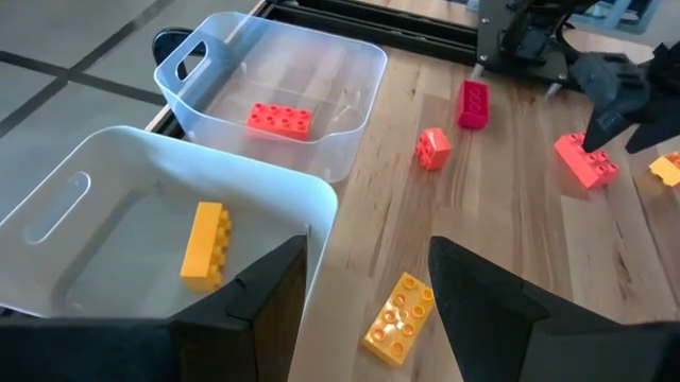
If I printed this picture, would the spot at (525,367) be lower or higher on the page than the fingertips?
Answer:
In the picture, the spot at (525,367) appears lower than the fingertips.
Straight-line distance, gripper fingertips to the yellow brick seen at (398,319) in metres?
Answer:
Estimated at 0.168 m.
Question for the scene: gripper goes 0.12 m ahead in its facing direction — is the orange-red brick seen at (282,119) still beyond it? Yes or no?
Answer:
yes
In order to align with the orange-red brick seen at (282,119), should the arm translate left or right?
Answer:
That's left.
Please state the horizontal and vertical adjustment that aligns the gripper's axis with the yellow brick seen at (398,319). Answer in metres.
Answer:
It's 0.031 m to the right and 0.121 m down in the gripper's frame.
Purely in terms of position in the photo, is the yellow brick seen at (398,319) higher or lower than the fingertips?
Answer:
In the photo, the yellow brick seen at (398,319) appears lower than the fingertips.
